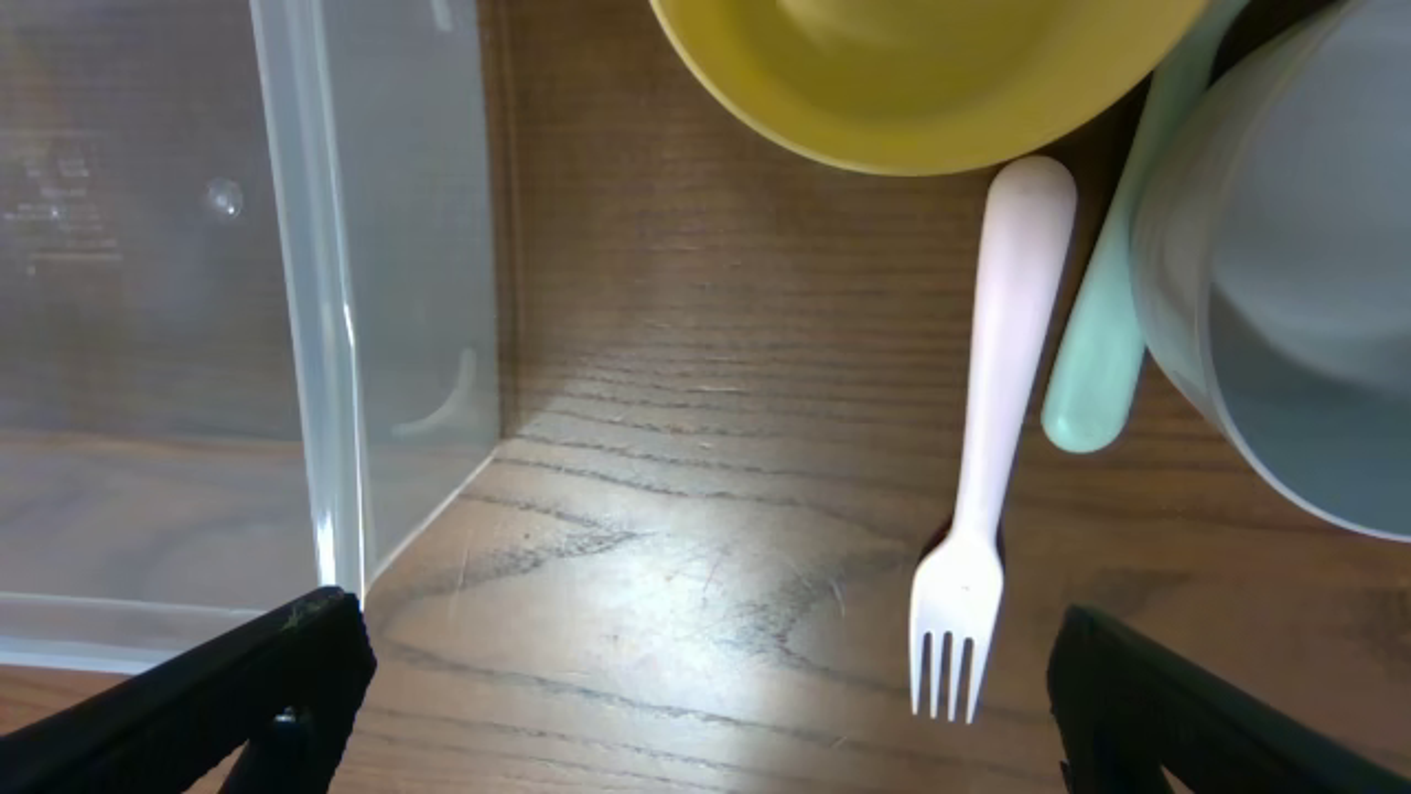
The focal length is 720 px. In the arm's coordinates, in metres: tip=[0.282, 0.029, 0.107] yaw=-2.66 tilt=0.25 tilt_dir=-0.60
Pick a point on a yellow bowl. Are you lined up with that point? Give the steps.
Yellow bowl: pixel (898, 87)
Spot straight below the gripper: (749, 428)
Error right in the picture ~ 0.037 m
Error up in the picture ~ 0.094 m
Picture right, in the arm's axes = (cos(yaw), sin(yaw)) = (cos(-2.66), sin(-2.66)) = (-0.886, -0.463)
Picture up, in the arm's axes = (-sin(yaw), cos(yaw)) = (0.463, -0.886)
Move = error right * picture right + error up * picture up = 0.037 * (-0.886, -0.463) + 0.094 * (0.463, -0.886) = (0.011, -0.100) m
Goal = tip + move = (0.282, 0.029) + (0.011, -0.100) = (0.293, -0.071) m
Length of the move = sqrt(0.011**2 + (-0.100)**2) = 0.101 m
Lined up (within 0.02 m)? 0.101 >= 0.02, so no
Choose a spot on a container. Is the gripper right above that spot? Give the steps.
Container: pixel (1271, 239)
Spot straight below the gripper: (749, 428)
Error right in the picture ~ 0.131 m
Error up in the picture ~ 0.056 m
Picture right, in the arm's axes = (cos(yaw), sin(yaw)) = (cos(-2.66), sin(-2.66)) = (-0.886, -0.463)
Picture up, in the arm's axes = (-sin(yaw), cos(yaw)) = (0.463, -0.886)
Move = error right * picture right + error up * picture up = 0.131 * (-0.886, -0.463) + 0.056 * (0.463, -0.886) = (-0.090, -0.110) m
Goal = tip + move = (0.282, 0.029) + (-0.090, -0.110) = (0.192, -0.081) m
Length of the move = sqrt((-0.090)**2 + (-0.110)**2) = 0.142 m
Lined up (within 0.02 m)? 0.142 >= 0.02, so no
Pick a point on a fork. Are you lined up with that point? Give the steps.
Fork: pixel (957, 585)
Spot straight below the gripper: (749, 428)
Error right in the picture ~ 0.062 m
Error up in the picture ~ -0.044 m
Picture right, in the arm's axes = (cos(yaw), sin(yaw)) = (cos(-2.66), sin(-2.66)) = (-0.886, -0.463)
Picture up, in the arm's axes = (-sin(yaw), cos(yaw)) = (0.463, -0.886)
Move = error right * picture right + error up * picture up = 0.062 * (-0.886, -0.463) + (-0.044) * (0.463, -0.886) = (-0.075, 0.010) m
Goal = tip + move = (0.282, 0.029) + (-0.075, 0.010) = (0.207, 0.039) m
Length of the move = sqrt((-0.075)**2 + 0.010**2) = 0.076 m
Lined up (within 0.02 m)? 0.076 >= 0.02, so no
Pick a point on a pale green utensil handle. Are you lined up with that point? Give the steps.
Pale green utensil handle: pixel (1105, 349)
Spot straight below the gripper: (749, 428)
Error right in the picture ~ 0.092 m
Error up in the picture ~ 0.027 m
Picture right, in the arm's axes = (cos(yaw), sin(yaw)) = (cos(-2.66), sin(-2.66)) = (-0.886, -0.463)
Picture up, in the arm's axes = (-sin(yaw), cos(yaw)) = (0.463, -0.886)
Move = error right * picture right + error up * picture up = 0.092 * (-0.886, -0.463) + 0.027 * (0.463, -0.886) = (-0.069, -0.067) m
Goal = tip + move = (0.282, 0.029) + (-0.069, -0.067) = (0.213, -0.038) m
Length of the move = sqrt((-0.069)**2 + (-0.067)**2) = 0.096 m
Lined up (within 0.02 m)? 0.096 >= 0.02, so no
